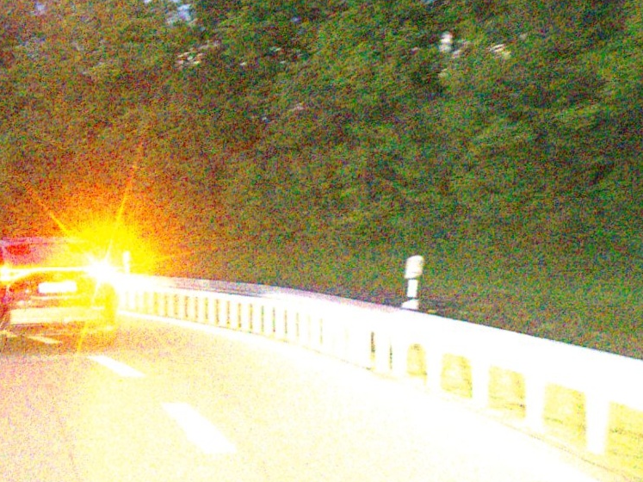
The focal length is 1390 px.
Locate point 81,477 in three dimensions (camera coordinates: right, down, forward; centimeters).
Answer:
(-165, 155, 954)

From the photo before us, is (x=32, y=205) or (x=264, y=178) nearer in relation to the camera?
(x=264, y=178)

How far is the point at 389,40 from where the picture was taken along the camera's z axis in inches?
1082

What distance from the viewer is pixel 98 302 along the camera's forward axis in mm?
19290

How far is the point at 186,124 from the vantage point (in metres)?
36.0

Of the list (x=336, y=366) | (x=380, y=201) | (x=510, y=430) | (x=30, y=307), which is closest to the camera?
(x=510, y=430)

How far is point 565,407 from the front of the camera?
12.8 m

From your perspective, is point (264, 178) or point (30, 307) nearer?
point (30, 307)

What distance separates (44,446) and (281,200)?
69.4 feet

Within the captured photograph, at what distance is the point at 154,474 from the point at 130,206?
97.4ft

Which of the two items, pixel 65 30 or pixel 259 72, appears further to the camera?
pixel 65 30

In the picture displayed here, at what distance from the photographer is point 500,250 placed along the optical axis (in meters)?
22.0

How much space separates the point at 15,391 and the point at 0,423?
280 centimetres

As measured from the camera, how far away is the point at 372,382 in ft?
49.5

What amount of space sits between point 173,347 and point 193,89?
1626 cm

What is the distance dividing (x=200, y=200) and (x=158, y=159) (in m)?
2.53

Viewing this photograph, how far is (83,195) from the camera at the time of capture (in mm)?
41226

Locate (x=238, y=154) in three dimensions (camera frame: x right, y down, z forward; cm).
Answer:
(-209, -205, 3476)

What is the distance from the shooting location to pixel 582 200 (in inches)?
791

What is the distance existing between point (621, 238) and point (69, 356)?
25.6 ft

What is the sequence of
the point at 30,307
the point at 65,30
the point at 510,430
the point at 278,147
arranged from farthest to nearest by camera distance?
the point at 65,30 → the point at 278,147 → the point at 30,307 → the point at 510,430

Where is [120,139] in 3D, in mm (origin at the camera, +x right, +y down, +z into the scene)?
(-5607, -2716, 38935)

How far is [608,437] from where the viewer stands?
1105cm
